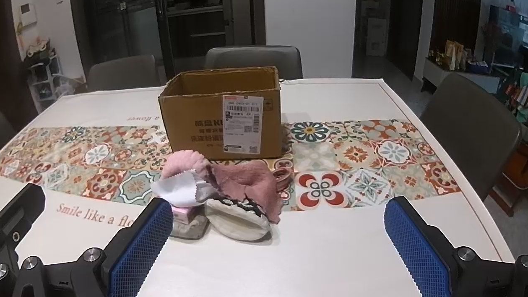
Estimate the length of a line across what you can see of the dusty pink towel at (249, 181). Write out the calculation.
Actual span ~ 12.1 cm
Endpoints: (219, 164), (281, 200)
Apparent span = sqrt((281 - 219)**2 + (200 - 164)**2) = 72 px
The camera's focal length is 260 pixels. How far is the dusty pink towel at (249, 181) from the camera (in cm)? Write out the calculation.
Distance from the camera = focal length * actual span / apparent span = 260 * 12.1 / 72 = 43.7 cm
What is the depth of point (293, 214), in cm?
40.2
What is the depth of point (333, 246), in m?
0.345
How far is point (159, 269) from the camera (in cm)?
30.6
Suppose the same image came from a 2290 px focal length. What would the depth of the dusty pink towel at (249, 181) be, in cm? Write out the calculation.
Distance from the camera = focal length * actual span / apparent span = 2290 * 12.1 / 72 = 384.8 cm
